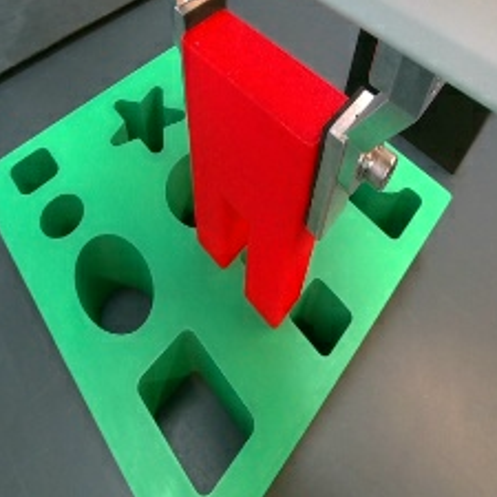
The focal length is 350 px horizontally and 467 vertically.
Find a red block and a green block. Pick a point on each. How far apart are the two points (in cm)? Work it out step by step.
Red block: pixel (257, 118), depth ≈ 11.8 cm
Green block: pixel (96, 206), depth ≈ 22.2 cm
Difference across the image ≈ 9.9 cm
Depth difference = 22.2 − 11.8 = 10.4 cm
Straight-line distance = √(difference across the image² + depth difference²) = √(9.9² + 10.4²) = 14.4 cm
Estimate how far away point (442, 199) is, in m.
0.232
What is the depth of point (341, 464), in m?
0.201
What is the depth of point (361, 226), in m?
0.220
